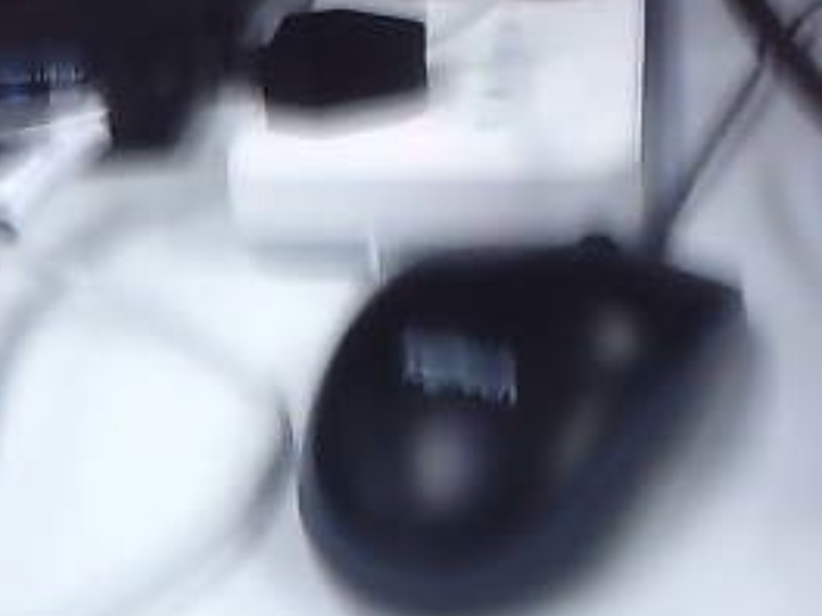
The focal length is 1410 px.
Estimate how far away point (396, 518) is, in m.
0.215
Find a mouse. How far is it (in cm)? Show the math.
Position in the image: (505, 390)
Opposite edges: (359, 315), (631, 497)
Span in pixels = sqrt((631 - 359)^2 + (497 - 315)^2) = 327 px
True span ≈ 5.5 cm
Depth = focal length * true span / span in pixels = 1410 * 5.5 / 327 = 23.7 cm
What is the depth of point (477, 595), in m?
0.214
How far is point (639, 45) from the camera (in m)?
0.343
